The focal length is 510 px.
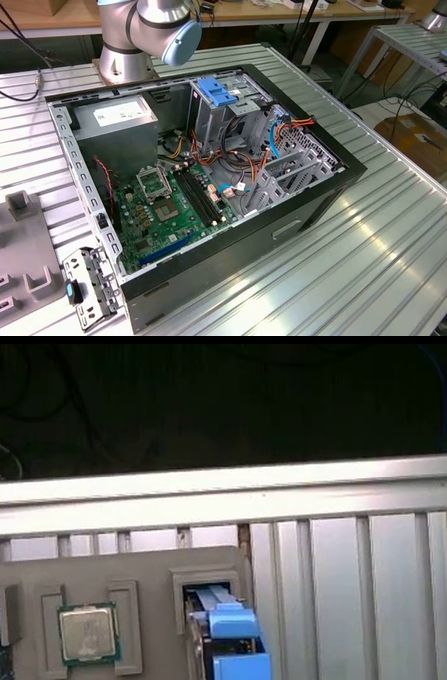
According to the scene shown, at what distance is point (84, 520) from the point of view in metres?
0.333

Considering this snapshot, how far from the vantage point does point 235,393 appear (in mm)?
1179

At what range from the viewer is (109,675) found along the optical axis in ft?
1.056

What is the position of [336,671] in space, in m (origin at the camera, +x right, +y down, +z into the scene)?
(0.075, 0.106, 0.343)

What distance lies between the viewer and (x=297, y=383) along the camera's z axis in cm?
119.3

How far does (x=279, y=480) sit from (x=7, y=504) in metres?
0.181

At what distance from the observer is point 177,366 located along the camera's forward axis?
1169 mm

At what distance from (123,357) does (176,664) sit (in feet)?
3.178

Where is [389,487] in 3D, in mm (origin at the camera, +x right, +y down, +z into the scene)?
(110, -16, 350)

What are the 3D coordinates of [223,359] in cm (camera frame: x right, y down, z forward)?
(0.0, -34.9, 117.9)

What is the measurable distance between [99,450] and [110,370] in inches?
7.27

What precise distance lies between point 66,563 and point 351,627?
0.192 m

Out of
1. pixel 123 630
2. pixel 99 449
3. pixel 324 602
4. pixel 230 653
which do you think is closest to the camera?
pixel 230 653

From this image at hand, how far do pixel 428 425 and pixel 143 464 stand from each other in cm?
66.6

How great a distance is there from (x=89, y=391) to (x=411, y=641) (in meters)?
0.982

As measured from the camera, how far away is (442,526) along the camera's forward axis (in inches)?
13.86

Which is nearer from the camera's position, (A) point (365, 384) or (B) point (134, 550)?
(B) point (134, 550)

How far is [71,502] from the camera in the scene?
333 mm

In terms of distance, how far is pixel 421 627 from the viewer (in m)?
0.349

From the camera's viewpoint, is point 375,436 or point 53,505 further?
point 375,436

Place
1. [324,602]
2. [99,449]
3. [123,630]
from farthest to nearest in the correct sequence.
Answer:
1. [99,449]
2. [324,602]
3. [123,630]

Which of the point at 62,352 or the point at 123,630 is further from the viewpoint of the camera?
the point at 62,352

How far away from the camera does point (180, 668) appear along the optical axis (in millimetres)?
326
